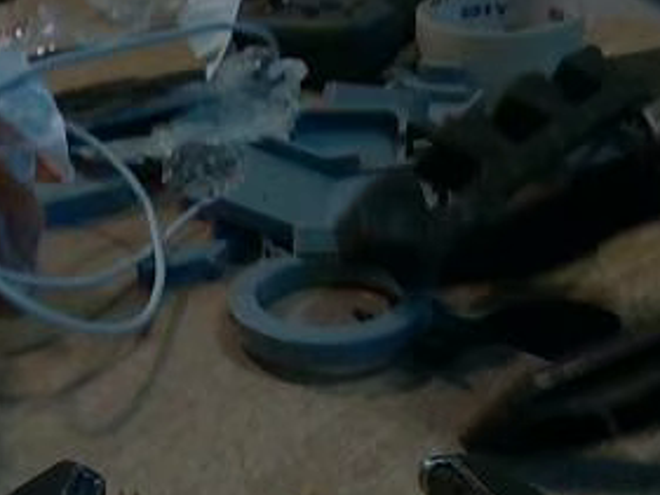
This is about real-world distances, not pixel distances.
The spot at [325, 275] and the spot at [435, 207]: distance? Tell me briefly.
Estimated: 0.055 meters.
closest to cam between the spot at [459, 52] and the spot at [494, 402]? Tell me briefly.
It's the spot at [494, 402].
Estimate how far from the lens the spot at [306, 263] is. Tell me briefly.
0.339 meters from the camera.
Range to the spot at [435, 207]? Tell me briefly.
The spot at [435, 207] sits about 0.303 meters away.
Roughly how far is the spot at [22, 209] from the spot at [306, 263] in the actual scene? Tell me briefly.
Somewhere around 0.100 meters.
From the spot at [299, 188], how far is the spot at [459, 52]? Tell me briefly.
About 0.151 meters.
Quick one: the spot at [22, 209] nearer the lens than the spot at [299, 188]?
Yes.
